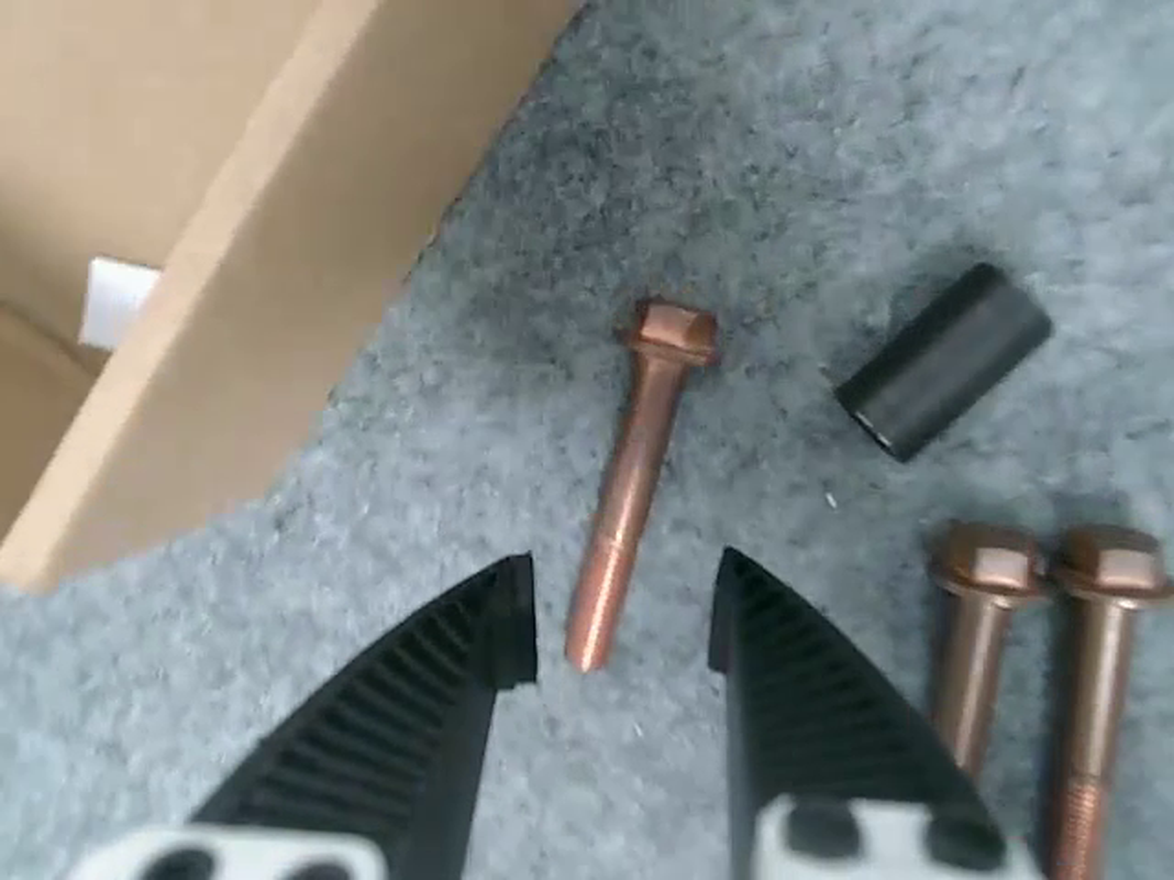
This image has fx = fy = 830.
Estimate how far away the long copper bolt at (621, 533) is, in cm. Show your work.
Real span ≈ 7.5 cm
Edge pixels: (584, 672), (682, 307)
Apparent span = sqrt((682 - 584)^2 + (672 - 307)^2) = 378 px
Distance = focal length * real span / apparent span = 830 * 7.5 / 378 = 16.5 cm
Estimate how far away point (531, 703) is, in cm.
17.6
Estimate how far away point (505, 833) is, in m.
0.182
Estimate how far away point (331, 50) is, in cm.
9.7
